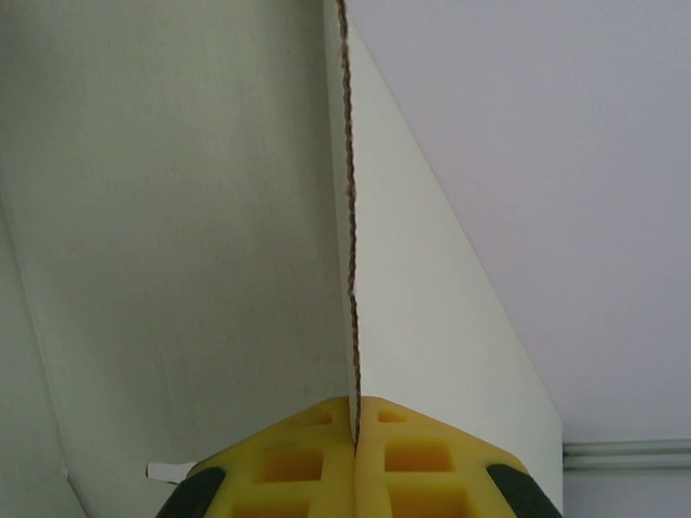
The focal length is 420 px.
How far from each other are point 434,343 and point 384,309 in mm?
78

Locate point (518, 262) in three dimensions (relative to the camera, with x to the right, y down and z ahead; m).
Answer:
(0.198, 0.005, 0.488)

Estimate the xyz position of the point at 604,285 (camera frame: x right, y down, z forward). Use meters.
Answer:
(0.283, 0.030, 0.462)

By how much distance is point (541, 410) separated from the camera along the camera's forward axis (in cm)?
56.1

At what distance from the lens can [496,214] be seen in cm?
46.6

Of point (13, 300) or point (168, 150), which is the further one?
point (13, 300)

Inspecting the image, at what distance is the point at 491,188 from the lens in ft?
1.487

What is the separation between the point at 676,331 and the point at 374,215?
375 millimetres

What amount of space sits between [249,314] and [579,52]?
381 millimetres

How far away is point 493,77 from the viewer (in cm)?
39.2

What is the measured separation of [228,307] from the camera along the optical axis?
118 millimetres

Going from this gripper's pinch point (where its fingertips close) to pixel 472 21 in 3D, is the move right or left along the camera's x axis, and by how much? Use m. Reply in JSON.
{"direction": "right", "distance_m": 0.110}

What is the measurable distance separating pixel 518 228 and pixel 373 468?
1.467 feet

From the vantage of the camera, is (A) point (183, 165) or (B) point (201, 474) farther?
(A) point (183, 165)

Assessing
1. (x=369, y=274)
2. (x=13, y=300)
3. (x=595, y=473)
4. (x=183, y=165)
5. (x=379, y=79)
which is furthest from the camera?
(x=595, y=473)

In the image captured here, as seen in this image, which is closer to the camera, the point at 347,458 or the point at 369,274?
the point at 347,458

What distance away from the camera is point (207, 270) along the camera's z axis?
0.386ft

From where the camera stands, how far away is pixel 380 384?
11.81 inches

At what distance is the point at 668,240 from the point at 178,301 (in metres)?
0.466

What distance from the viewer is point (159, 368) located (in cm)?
13.3

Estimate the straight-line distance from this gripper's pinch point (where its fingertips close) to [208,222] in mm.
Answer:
63

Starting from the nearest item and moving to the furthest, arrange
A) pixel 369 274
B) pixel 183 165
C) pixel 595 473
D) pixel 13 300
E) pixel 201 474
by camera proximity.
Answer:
pixel 201 474 → pixel 183 165 → pixel 13 300 → pixel 369 274 → pixel 595 473

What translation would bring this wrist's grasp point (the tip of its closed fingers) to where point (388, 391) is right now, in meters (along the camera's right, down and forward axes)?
(0.028, 0.060, 0.211)

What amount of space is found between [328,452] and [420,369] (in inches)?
11.52

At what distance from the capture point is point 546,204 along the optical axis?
1.437ft

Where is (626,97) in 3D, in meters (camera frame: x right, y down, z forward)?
(0.242, -0.139, 0.362)

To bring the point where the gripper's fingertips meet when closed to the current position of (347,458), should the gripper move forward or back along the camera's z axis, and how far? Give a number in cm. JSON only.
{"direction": "back", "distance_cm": 2.8}
